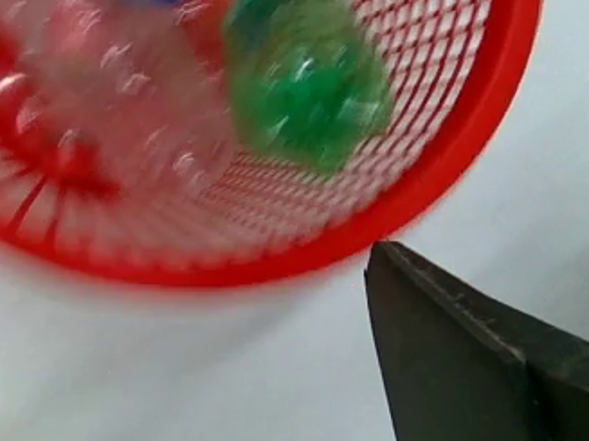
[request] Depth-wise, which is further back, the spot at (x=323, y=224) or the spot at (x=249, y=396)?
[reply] My answer is the spot at (x=249, y=396).
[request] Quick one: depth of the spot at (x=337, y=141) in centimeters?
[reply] Around 29.5 centimetres.
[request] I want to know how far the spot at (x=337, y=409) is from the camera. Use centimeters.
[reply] I'd say 46.2 centimetres.
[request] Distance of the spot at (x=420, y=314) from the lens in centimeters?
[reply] About 12.0 centimetres from the camera.
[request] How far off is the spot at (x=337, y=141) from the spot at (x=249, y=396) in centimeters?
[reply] About 20.7 centimetres apart.
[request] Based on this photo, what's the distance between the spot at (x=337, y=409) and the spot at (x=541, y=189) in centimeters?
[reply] approx 20.9 centimetres
